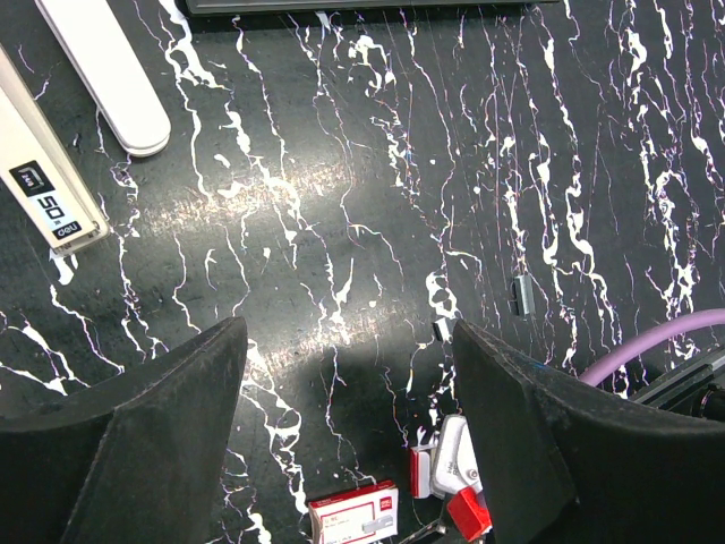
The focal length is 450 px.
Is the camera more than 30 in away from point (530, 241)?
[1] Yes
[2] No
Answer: 2
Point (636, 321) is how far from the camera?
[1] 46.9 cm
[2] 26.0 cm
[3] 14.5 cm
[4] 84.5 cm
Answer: 1
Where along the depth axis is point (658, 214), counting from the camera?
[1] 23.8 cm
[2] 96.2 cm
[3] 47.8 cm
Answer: 3
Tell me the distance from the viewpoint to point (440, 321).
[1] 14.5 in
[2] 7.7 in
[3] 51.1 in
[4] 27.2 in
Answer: 1
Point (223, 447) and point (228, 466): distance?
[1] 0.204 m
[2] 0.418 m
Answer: 1
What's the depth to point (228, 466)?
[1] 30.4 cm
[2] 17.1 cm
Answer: 1
